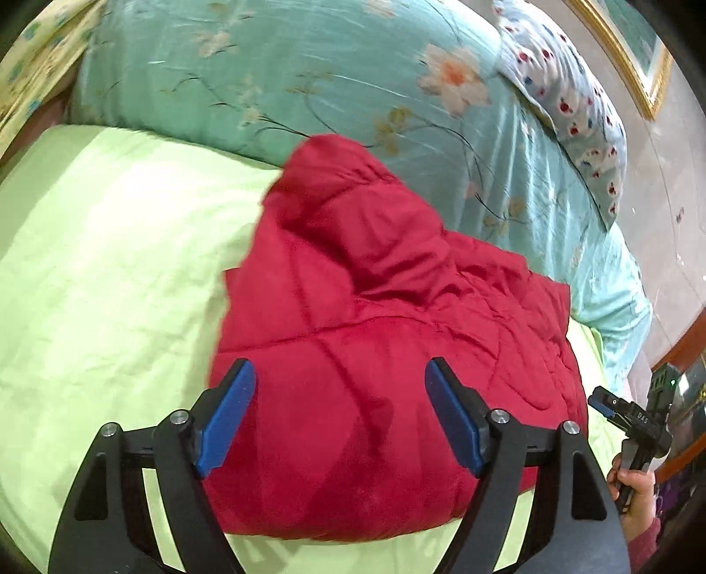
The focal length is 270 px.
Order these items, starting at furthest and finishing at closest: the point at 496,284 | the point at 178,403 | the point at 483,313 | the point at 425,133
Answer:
1. the point at 425,133
2. the point at 496,284
3. the point at 483,313
4. the point at 178,403

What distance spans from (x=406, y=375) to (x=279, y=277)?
0.095 meters

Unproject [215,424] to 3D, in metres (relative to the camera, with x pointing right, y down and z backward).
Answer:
(-0.039, 0.042, -0.071)

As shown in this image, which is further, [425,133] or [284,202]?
[425,133]

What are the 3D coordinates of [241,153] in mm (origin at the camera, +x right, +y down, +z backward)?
(-136, -186, -323)

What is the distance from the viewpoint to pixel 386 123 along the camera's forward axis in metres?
0.295

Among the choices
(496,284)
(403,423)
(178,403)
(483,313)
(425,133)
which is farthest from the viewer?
(425,133)

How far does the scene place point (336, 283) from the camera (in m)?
0.176

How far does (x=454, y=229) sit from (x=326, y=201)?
315 millimetres

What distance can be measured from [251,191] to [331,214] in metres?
0.163

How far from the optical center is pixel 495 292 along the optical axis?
243 mm

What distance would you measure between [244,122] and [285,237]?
0.731 feet

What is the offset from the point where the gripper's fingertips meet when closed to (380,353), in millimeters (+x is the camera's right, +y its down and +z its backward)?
(23, 2, -21)

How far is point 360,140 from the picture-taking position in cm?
31.3

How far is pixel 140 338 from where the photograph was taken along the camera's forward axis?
16.7 cm

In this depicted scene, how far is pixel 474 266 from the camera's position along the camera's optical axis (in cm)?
24.7

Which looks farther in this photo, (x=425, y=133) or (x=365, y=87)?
(x=425, y=133)

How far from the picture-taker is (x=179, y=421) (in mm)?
65

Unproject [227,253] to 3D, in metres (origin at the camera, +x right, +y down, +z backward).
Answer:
(-0.108, -0.034, -0.243)

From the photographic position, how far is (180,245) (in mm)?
224

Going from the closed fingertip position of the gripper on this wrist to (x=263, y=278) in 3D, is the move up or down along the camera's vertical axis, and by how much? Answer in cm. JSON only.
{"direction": "up", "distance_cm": 4.1}

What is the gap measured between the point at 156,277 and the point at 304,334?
0.153 metres

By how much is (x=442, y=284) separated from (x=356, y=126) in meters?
0.228

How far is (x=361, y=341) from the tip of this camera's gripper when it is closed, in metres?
0.026

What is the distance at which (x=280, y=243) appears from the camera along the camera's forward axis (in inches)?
7.07

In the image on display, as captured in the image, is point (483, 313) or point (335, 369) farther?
point (483, 313)

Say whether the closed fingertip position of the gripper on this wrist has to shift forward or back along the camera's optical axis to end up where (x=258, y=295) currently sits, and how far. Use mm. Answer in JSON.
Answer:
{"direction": "forward", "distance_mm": 23}
